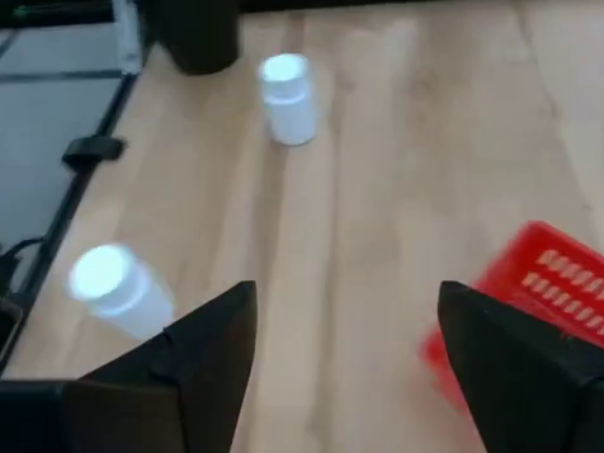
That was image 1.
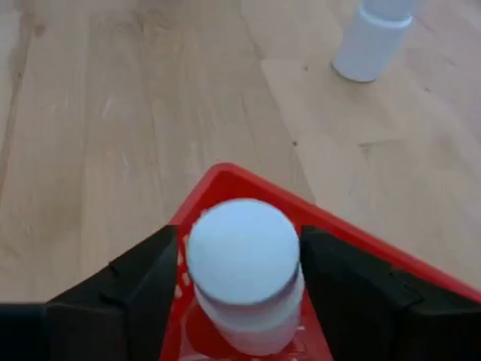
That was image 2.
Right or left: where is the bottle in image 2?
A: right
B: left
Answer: A
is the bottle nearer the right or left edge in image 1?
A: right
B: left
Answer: B
